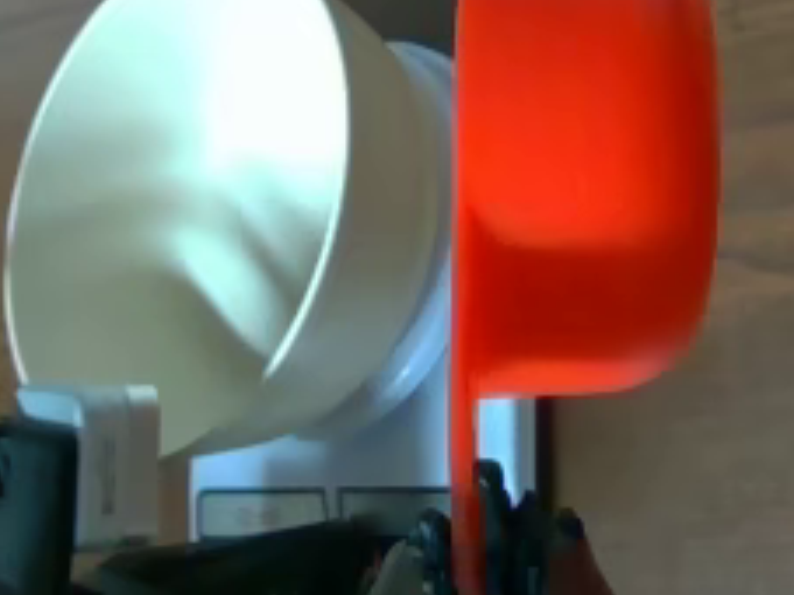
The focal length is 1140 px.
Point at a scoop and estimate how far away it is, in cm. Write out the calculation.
Position in the image: (578, 145)
Edges: (454, 286), (709, 291)
Span in pixels = sqrt((709 - 454)^2 + (291 - 286)^2) = 255 px
True span ≈ 2.2 cm
Depth = focal length * true span / span in pixels = 1140 * 2.2 / 255 = 9.8 cm
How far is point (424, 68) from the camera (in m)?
0.385
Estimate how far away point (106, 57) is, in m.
0.398
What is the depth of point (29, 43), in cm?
63.4
